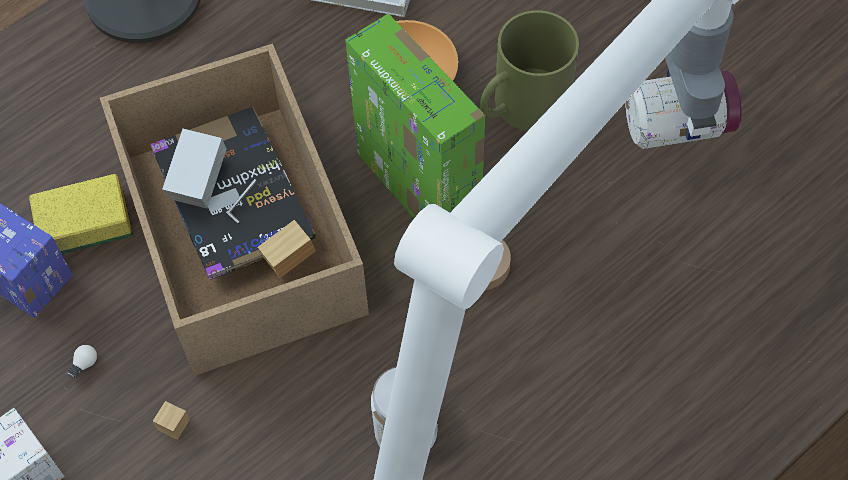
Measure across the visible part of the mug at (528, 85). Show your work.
Physical size ≈ 13.9 cm
Edges: (517, 127), (549, 12)
Size in pixels = √((549 − 517)² + (127 − 12)²) = 119 px
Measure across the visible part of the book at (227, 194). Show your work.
Physical size ≈ 12.3 cm
Edges: (181, 215), (283, 170)
Size in pixels = √((283 − 181)² + (215 − 170)²) = 111 px
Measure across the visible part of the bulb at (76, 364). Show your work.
Physical size ≈ 3.9 cm
Edges: (67, 374), (93, 348)
Size in pixels = √((93 − 67)² + (374 − 348)²) = 37 px
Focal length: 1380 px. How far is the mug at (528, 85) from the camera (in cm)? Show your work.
Distance = focal length × physical size / size in pixels = 1380 × 13.9 / 119 = 161.2 cm
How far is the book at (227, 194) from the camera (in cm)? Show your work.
Distance = focal length × physical size / size in pixels = 1380 × 12.3 / 111 = 152.9 cm
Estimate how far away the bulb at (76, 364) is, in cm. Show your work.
Distance = focal length × physical size / size in pixels = 1380 × 3.9 / 37 = 145.5 cm
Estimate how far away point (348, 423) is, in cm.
145.6
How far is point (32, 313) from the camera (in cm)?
151.2
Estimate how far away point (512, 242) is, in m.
1.557
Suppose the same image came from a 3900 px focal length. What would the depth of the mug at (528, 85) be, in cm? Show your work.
Distance = focal length × physical size / size in pixels = 3900 × 13.9 / 119 = 455.5 cm
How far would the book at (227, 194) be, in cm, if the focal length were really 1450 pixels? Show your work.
Distance = focal length × physical size / size in pixels = 1450 × 12.3 / 111 = 160.7 cm
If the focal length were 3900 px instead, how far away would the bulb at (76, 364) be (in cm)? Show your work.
Distance = focal length × physical size / size in pixels = 3900 × 3.9 / 37 = 411.1 cm
